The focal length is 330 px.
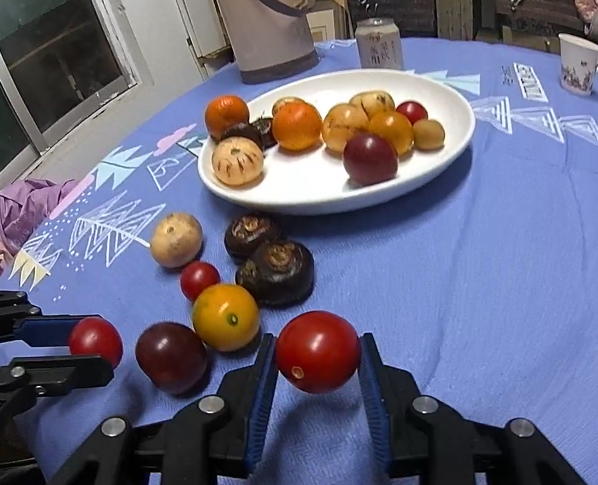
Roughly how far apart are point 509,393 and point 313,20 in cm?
155.8

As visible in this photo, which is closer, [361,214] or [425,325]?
[425,325]

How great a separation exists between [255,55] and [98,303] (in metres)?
0.49

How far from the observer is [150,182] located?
371 mm

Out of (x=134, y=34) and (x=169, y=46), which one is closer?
(x=134, y=34)

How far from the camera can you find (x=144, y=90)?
1288 mm

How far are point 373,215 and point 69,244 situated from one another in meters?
0.35

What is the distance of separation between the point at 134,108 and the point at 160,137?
1057 millimetres

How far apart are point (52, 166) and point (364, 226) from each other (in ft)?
4.45

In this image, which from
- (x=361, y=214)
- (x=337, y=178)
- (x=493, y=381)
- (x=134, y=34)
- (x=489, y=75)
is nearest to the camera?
(x=493, y=381)

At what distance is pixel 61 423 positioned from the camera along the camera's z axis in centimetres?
16.0

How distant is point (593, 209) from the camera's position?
6.83 inches

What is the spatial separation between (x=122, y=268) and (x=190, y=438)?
240 mm

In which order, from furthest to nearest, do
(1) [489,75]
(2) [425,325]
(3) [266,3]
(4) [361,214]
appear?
(3) [266,3] → (1) [489,75] → (4) [361,214] → (2) [425,325]

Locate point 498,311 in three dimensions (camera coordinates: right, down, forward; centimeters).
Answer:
(10.8, 3.6, 15.0)

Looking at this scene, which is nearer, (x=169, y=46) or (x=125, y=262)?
(x=125, y=262)

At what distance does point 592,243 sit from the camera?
0.16 m

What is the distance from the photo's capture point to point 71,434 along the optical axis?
153 mm

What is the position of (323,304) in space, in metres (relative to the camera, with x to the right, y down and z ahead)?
(0.014, 0.036, 0.185)

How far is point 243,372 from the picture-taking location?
9.4 centimetres

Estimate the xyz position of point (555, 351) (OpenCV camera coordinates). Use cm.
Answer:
(13.2, 5.4, 12.2)

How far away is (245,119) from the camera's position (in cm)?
30.6

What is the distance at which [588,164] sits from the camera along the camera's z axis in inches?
8.14
